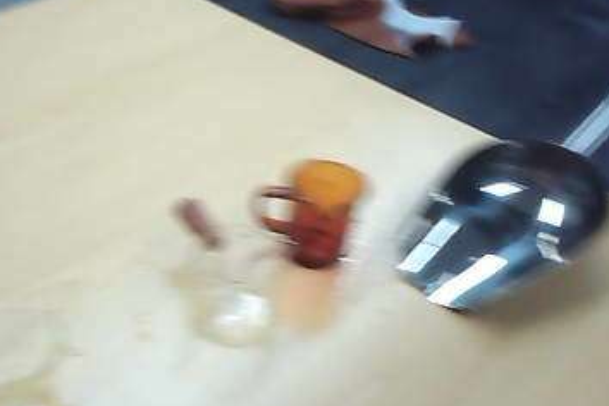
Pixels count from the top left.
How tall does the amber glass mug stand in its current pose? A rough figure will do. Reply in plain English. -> I'd say 60 mm.
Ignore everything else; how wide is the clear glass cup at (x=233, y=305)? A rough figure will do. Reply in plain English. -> roughly 53 mm
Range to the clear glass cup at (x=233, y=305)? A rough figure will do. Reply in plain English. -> About 534 mm from the camera.
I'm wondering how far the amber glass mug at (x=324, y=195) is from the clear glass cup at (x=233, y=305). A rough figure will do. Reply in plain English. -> It comes to 105 mm.
